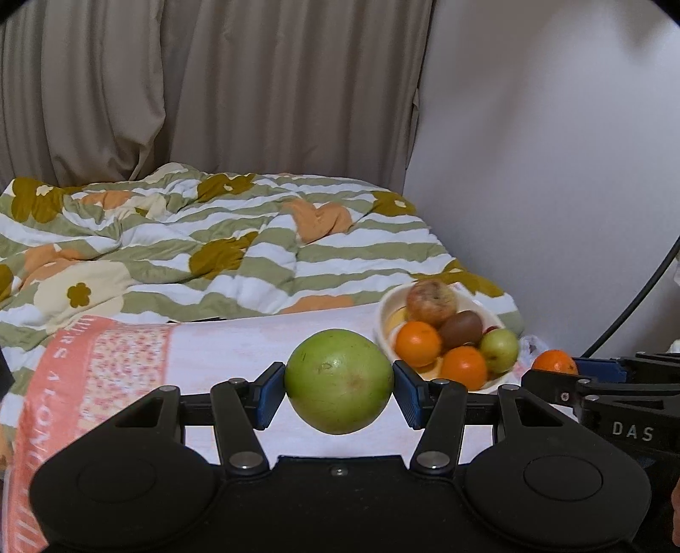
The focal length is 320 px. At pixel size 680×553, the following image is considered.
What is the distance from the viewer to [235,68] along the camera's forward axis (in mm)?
1001

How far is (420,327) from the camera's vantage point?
37.4 cm

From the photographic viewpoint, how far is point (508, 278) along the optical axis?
3.065 feet

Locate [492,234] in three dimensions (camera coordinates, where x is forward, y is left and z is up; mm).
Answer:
(977, -519, 215)

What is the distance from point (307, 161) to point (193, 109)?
0.592 meters

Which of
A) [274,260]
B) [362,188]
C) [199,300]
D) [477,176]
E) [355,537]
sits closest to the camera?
[355,537]

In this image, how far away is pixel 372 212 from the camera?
1103 mm

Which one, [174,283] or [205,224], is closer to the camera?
[174,283]

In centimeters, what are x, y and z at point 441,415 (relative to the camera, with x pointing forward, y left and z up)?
(8.4, -2.9, -3.4)

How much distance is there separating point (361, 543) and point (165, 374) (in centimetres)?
34.9

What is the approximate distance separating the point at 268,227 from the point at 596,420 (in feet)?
2.800

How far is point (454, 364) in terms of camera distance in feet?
1.137

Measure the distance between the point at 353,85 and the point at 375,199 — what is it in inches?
23.10

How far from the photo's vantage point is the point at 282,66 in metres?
1.041

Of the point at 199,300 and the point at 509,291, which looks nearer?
the point at 199,300

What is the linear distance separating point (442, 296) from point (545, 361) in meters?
0.240

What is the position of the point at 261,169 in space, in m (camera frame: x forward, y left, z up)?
(1.368, 0.368, 0.597)

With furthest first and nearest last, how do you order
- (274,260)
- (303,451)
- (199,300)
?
(274,260) > (199,300) > (303,451)

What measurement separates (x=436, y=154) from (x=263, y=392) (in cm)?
131.5

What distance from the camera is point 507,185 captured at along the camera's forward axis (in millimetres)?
874

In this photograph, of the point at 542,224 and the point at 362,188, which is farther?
the point at 362,188

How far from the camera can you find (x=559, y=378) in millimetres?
138

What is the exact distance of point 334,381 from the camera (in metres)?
0.124
